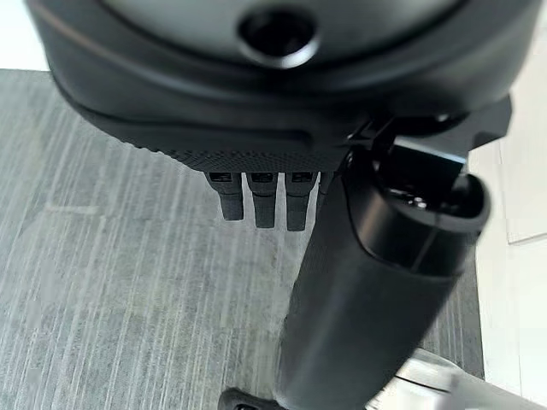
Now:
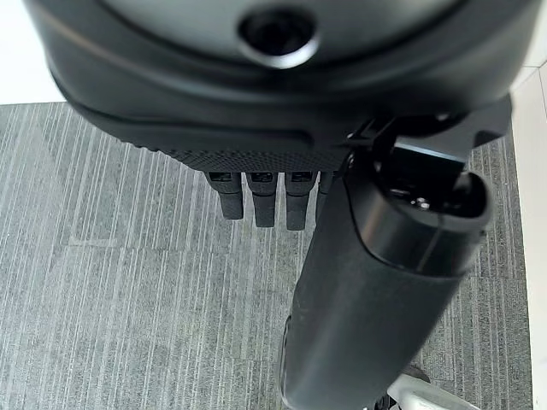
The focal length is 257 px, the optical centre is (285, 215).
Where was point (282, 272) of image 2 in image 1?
[264, 247]
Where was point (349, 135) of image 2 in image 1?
on the gripper
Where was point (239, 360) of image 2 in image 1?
[218, 329]
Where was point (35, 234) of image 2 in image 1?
[7, 198]
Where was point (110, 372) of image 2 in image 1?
[79, 343]
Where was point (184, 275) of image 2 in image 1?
[166, 245]
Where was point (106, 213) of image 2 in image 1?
[88, 182]
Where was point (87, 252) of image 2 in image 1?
[64, 218]
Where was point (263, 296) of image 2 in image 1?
[245, 268]
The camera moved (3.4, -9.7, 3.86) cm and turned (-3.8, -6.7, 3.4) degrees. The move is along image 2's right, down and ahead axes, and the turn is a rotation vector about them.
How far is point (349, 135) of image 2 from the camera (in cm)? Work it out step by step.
Match in image 1: it moves with the camera, so can't triangulate
Depth ≈ 5.8 cm
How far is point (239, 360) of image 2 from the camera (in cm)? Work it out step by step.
Match in image 1: (218, 329)
Lens distortion: small
Corrected for the turn = (218, 329) rotated by (3.8, 6.7, -3.4) degrees = (257, 310)
Shift in y = 310 - 360 = -50 px
Pixels from centre = 310 - 215 = 95 px
Depth = (focal length · move down - pixels from centre · move ahead) / shift = (257 · (-9.7) - 95 · 3.86) / (-50) = (-2492.9 - 366.7) / (-50) = -2859.6 / (-50) = 57.2 cm
